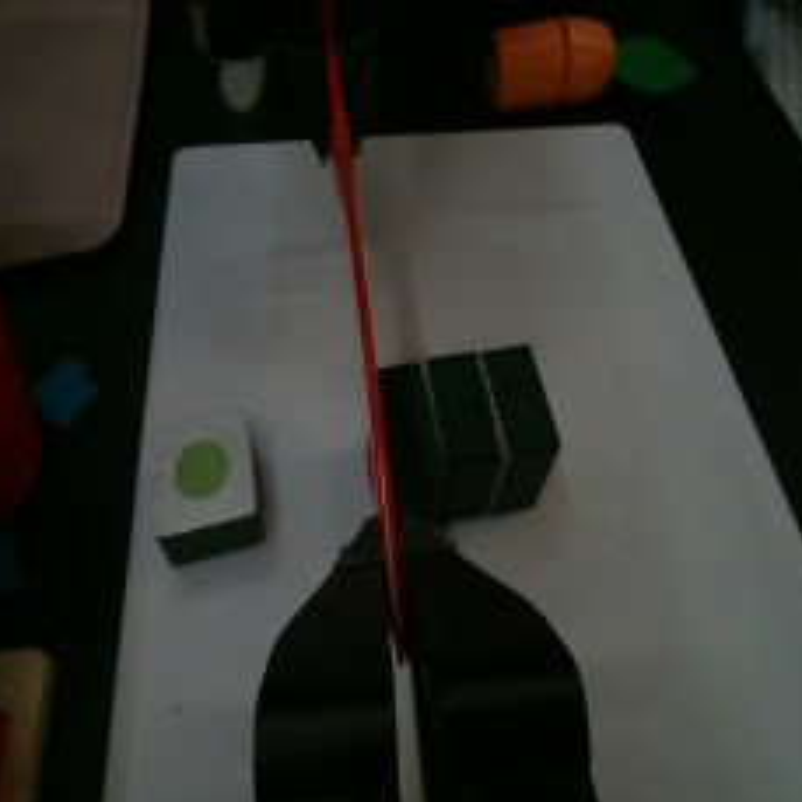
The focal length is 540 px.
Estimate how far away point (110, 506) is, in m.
0.207
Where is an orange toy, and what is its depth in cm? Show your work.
Position in the image: (562, 54)
Edges: (495, 64), (614, 64)
Size in pixels = 614 − 495 = 119 px
True size ≈ 6.7 cm
Depth = focal length × true size / size in pixels = 540 × 6.7 / 119 = 30.4 cm
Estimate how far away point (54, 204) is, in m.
0.271
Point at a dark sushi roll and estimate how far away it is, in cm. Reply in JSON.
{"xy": [467, 432], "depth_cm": 17.4}
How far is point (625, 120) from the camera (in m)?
0.319
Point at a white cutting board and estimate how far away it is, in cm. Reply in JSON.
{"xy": [649, 565], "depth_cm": 20.1}
